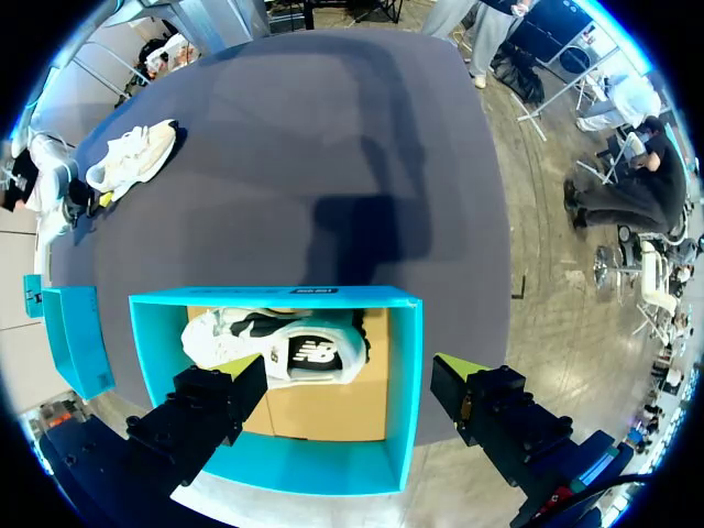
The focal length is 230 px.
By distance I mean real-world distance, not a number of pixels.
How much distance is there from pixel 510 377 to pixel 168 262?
1.643 ft

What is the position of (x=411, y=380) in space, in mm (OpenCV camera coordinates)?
(64, 116, 219)

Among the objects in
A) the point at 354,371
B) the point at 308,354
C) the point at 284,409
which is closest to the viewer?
the point at 354,371

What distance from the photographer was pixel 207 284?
1.141ft

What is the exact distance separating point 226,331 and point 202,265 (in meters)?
0.147

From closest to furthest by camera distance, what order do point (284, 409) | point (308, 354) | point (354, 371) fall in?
point (354, 371), point (308, 354), point (284, 409)

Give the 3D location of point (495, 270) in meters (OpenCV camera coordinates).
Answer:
(0.258, 0.002, 0.357)

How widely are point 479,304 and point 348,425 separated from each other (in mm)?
314

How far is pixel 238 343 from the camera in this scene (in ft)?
0.863

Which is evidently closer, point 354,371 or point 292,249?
point 354,371

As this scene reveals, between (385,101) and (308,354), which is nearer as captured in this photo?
(308,354)

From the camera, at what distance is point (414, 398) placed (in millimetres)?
214

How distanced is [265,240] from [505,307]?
43.6 cm

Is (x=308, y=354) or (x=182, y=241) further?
(x=182, y=241)

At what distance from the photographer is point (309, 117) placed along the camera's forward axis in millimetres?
350

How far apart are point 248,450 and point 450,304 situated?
44.4 centimetres

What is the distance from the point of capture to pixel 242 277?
0.349 m

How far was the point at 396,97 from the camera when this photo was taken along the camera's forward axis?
35.2 cm

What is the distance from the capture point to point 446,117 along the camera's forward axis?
354 millimetres

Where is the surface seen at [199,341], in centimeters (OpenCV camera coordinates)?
(-21.3, 10.2, 26.7)

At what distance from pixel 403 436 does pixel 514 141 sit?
178.9 centimetres

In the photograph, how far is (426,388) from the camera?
1.158 feet

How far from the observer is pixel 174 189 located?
1.137ft
